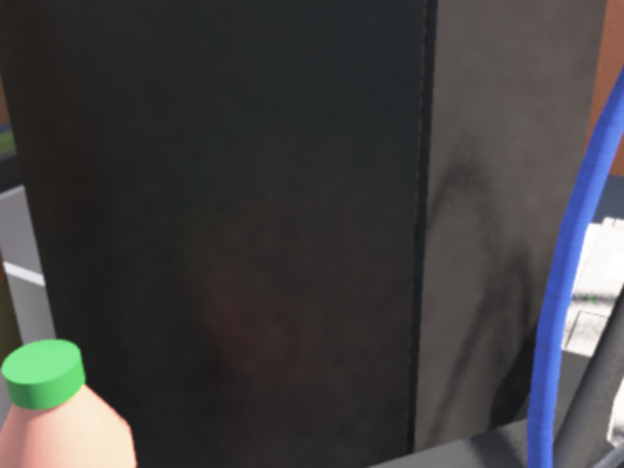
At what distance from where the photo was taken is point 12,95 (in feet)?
1.21

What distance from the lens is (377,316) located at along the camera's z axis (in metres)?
0.30

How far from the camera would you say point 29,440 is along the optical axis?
30.1cm

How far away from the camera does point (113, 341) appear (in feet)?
1.33

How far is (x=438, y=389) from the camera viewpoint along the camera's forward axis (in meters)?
0.33

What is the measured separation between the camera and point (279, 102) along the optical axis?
0.936ft

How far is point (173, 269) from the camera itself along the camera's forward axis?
1.170 feet

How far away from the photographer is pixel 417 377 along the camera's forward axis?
305 mm

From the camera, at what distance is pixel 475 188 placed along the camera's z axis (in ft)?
1.03
